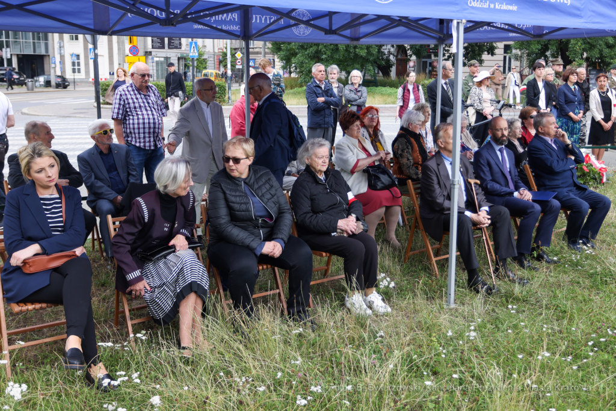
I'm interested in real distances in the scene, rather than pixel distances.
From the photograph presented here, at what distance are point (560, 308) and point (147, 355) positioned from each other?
2998 mm

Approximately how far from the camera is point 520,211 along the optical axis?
17.6 ft

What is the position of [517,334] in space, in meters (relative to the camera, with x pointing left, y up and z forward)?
(-1.41, -0.87, 3.78)

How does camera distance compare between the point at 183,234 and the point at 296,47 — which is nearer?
the point at 183,234

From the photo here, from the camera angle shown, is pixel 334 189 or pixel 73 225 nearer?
pixel 73 225

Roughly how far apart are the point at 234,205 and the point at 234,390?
1.48 meters

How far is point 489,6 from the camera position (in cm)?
404

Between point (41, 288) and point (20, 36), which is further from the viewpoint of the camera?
point (20, 36)

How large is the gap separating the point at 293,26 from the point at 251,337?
5.29 metres

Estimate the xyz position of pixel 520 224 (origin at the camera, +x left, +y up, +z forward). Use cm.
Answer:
(-201, -18, 532)

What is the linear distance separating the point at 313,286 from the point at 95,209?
6.91ft

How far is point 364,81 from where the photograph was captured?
104 ft

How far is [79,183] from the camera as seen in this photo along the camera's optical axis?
5375 mm

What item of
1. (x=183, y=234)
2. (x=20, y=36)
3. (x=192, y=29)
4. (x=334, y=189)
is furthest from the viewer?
(x=20, y=36)

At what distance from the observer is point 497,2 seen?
4070 mm

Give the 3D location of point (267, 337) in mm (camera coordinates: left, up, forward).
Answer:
(254, -835, 3564)

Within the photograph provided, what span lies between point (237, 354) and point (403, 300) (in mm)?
1569

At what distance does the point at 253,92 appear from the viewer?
5477 mm

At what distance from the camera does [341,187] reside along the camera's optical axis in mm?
4824

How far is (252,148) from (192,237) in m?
0.81

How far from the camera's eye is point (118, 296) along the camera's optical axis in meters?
3.99

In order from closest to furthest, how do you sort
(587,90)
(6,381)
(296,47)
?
(6,381), (587,90), (296,47)

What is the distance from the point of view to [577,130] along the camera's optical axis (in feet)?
35.1
